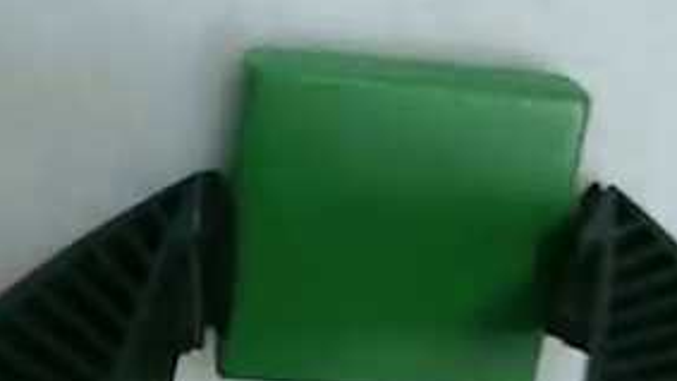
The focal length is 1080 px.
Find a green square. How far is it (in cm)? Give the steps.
Position in the image: (395, 221)
Edges: (229, 210), (579, 236)
Size in the image = sqrt((579 - 229)^2 + (236 - 210)^2) = 351 px
Actual size ≈ 3.6 cm
Depth = focal length * actual size / size in the image = 1080 * 3.6 / 351 = 11.1 cm
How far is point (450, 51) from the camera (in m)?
0.107
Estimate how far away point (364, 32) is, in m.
0.106
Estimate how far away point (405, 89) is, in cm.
10.4
